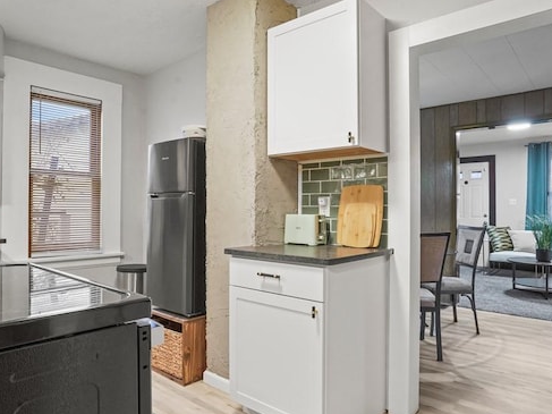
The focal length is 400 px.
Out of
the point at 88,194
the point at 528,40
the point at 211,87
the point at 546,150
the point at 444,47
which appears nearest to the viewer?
the point at 444,47

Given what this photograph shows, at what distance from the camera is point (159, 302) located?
2.90 metres

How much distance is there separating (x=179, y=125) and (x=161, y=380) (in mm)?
2259

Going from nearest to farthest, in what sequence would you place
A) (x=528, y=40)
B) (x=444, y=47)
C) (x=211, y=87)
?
(x=444, y=47)
(x=211, y=87)
(x=528, y=40)

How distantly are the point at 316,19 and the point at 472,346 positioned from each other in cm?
286

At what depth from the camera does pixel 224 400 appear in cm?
239

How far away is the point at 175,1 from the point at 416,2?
157cm

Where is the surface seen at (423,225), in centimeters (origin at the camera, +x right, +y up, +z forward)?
(207, -26, 558)

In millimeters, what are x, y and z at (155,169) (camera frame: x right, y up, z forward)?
(-905, 282, 2997)

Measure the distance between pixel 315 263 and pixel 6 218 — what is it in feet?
9.59

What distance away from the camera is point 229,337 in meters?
2.35

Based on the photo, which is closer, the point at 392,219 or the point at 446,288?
the point at 392,219

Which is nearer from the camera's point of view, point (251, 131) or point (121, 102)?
point (251, 131)

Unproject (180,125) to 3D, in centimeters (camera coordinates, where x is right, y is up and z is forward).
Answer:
(-91, 78, 380)

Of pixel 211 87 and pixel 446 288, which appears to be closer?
pixel 211 87

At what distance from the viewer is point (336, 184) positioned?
2566 millimetres

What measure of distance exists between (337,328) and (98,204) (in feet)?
9.93

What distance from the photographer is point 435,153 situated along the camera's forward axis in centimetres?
545

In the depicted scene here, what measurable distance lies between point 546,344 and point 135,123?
4.42 m

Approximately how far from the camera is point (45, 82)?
355cm

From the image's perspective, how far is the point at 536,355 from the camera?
10.2ft

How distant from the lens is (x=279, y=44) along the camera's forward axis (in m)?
2.40

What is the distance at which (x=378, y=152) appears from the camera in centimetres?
226
